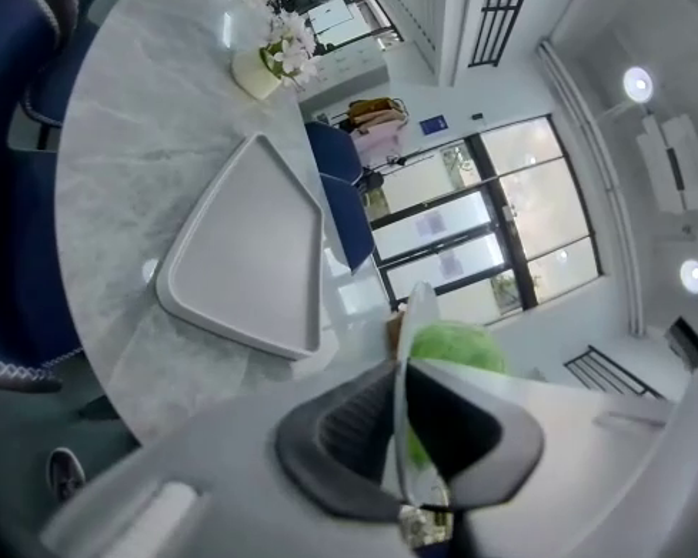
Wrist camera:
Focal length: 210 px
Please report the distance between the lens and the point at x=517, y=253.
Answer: 3222mm.
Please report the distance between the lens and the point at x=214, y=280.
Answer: 271mm.
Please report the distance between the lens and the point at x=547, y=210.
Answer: 2845mm.
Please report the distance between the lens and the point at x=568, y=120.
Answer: 1995mm.
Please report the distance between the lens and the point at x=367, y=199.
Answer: 3830mm.
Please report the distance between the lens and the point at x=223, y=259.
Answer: 290mm.
